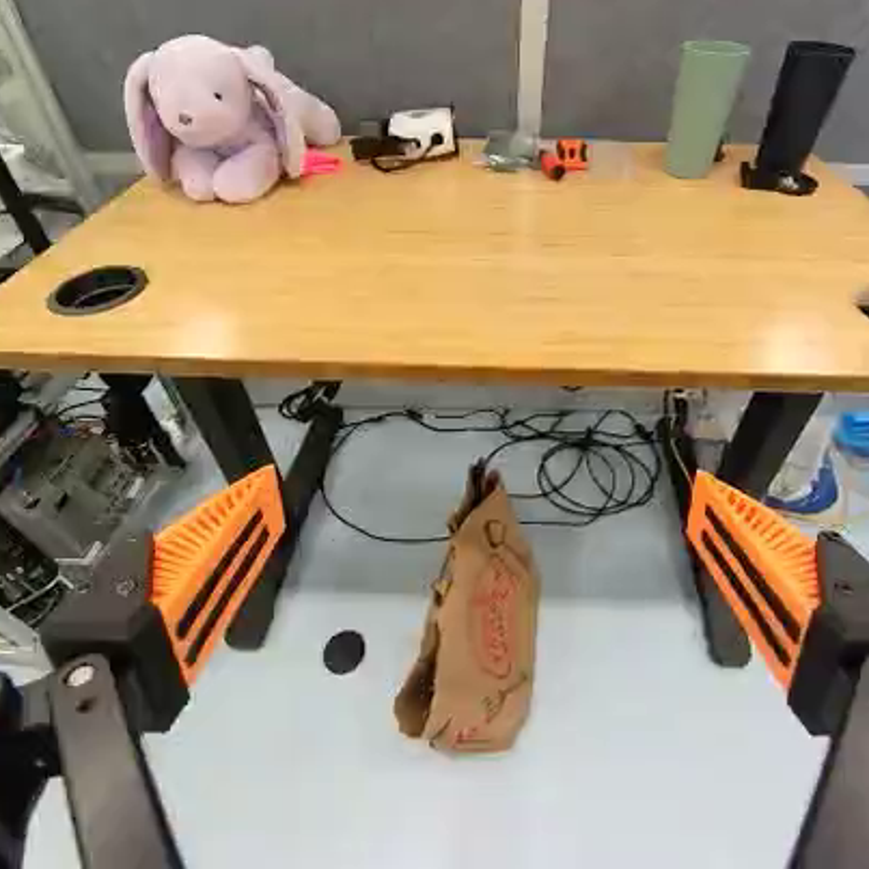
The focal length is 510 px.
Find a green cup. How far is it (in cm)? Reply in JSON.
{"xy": [704, 106], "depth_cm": 71.0}
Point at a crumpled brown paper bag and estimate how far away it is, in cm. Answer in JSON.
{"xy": [488, 632], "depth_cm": 79.3}
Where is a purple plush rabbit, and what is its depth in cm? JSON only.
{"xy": [212, 126], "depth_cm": 63.2}
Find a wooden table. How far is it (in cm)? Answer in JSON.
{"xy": [492, 300], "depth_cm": 53.1}
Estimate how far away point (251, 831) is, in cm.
74.3
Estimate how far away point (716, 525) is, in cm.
16.2
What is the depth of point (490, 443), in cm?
131.7
